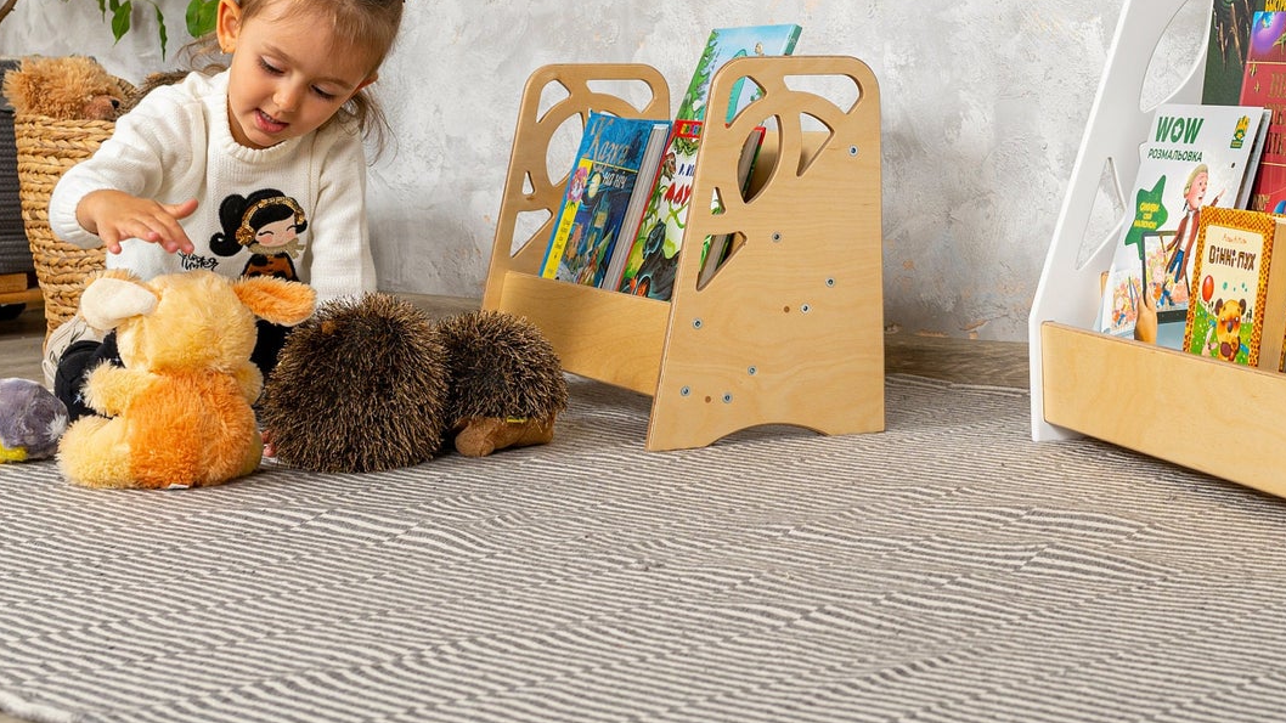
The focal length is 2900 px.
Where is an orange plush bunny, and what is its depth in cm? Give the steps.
Position in the image: (174, 380)
Edge pixels: (103, 489), (241, 281)
Span in the image = sqrt((241 - 103)^2 + (489 - 281)^2) = 250 px
True span: about 23.9 cm
Depth = focal length * true span / span in the image = 2900 * 23.9 / 250 = 277.2 cm
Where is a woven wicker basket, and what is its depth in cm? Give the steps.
Position in the image: (38, 186)
Edge pixels: (46, 116), (63, 321)
Span in the image = sqrt((63 - 46)^2 + (321 - 116)^2) = 206 px
True span: about 26.7 cm
Depth = focal length * true span / span in the image = 2900 * 26.7 / 206 = 375.9 cm
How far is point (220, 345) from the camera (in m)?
2.80
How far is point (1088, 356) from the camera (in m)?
2.86
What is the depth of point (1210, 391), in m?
2.66
